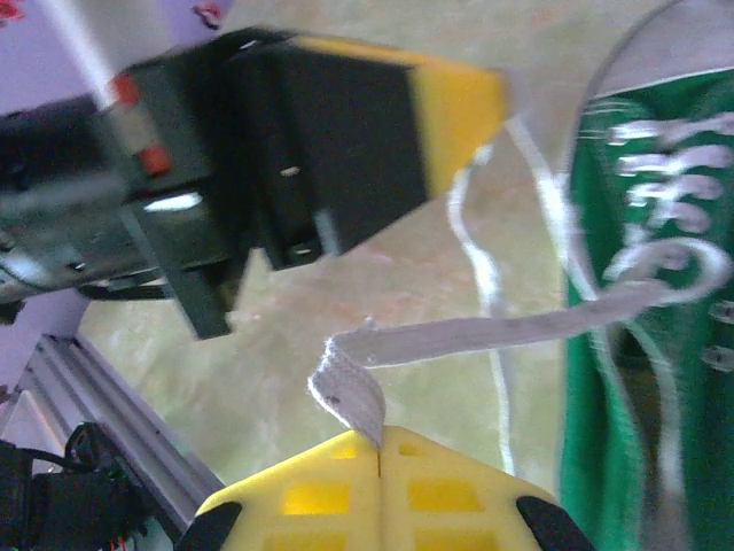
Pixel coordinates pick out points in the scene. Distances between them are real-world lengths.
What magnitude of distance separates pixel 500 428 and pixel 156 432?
30.4cm

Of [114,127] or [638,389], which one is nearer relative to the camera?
[114,127]

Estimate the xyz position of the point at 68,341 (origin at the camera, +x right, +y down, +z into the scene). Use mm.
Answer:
(-385, 83, 564)

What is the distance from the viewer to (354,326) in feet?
0.971

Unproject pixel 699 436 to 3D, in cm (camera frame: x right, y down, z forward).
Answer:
(11.1, 5.4, 14.9)

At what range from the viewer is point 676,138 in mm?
179

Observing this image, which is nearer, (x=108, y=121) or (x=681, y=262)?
(x=108, y=121)

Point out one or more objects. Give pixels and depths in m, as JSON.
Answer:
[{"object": "shoe", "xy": [608, 402], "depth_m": 0.173}]

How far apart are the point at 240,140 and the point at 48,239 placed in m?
0.062

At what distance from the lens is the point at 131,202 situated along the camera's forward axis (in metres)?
0.098

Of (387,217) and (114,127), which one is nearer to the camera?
(114,127)

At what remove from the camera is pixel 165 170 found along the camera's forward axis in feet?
0.315

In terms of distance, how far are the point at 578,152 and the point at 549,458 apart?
147mm

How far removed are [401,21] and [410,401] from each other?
11.99 inches

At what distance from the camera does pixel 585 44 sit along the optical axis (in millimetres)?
264

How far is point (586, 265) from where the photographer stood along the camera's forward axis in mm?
194

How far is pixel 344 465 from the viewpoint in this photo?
0.244 feet

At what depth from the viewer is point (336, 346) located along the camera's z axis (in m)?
0.093
